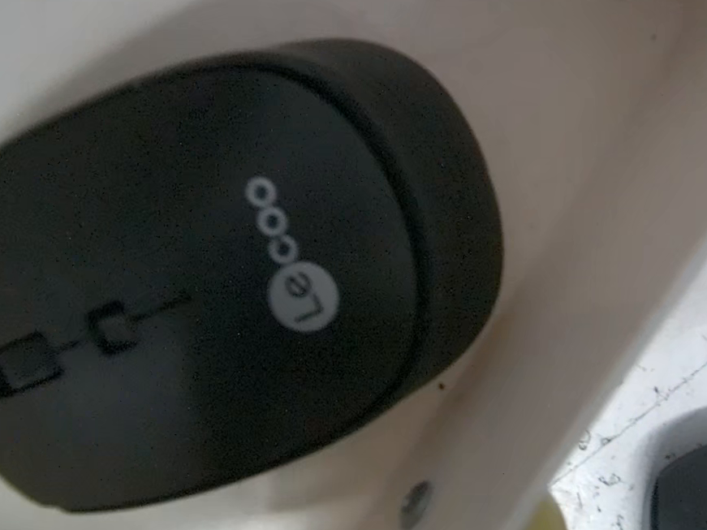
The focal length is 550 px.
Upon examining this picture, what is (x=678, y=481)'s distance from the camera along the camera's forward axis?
0.507ft

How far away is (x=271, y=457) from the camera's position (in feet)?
0.368

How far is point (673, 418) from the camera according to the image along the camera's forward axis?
166mm

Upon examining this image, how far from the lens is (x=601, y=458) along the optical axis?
172mm

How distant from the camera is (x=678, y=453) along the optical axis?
6.55 inches

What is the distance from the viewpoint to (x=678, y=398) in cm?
16.6

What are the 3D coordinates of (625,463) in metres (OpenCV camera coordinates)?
(0.094, 0.065, 0.170)

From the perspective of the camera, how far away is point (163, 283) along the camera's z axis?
112 mm

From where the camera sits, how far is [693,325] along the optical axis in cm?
16.3

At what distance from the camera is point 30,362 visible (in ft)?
0.400
